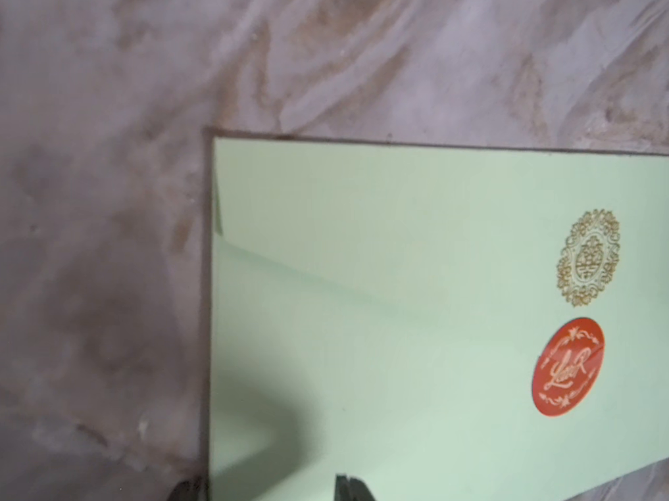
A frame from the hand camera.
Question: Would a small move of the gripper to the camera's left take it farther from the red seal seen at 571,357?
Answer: yes

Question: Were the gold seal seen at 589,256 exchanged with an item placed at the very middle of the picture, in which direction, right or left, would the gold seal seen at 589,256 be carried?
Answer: left

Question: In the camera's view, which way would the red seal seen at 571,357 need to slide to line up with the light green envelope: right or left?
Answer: left

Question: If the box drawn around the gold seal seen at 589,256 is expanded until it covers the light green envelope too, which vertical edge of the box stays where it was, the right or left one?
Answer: right

